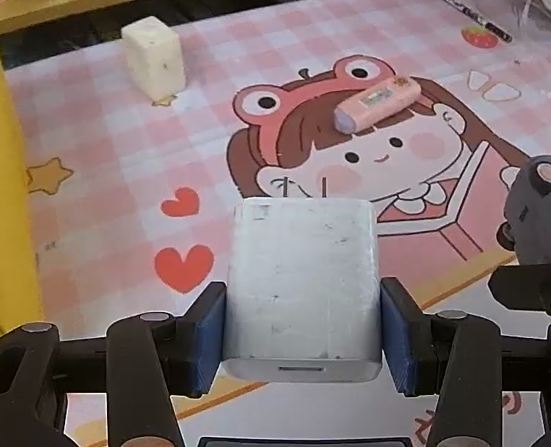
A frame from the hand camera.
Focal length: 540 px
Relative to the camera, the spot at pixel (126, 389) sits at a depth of 0.079 m.
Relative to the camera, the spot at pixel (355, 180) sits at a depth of 0.352 m.
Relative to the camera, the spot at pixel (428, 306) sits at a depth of 0.290 m.
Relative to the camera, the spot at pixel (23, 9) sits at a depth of 0.426 m.
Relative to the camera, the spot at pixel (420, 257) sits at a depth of 0.311 m.
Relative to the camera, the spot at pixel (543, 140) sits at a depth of 0.381 m.
